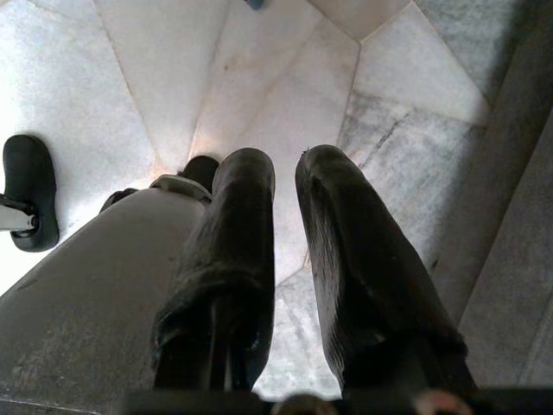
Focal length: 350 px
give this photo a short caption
dark gripper fingers above a stone floor
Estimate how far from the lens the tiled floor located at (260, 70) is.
0.592 m from the camera.
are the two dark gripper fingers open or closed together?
they're open, with a gap between the tips.
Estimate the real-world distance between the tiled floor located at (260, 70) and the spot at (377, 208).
0.573 m
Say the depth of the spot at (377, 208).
0.068 m, roughly.
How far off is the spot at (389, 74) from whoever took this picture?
Maybe 0.617 m.
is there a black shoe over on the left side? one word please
yes
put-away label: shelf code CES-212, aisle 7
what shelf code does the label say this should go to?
it should go to shelf code CES-212.
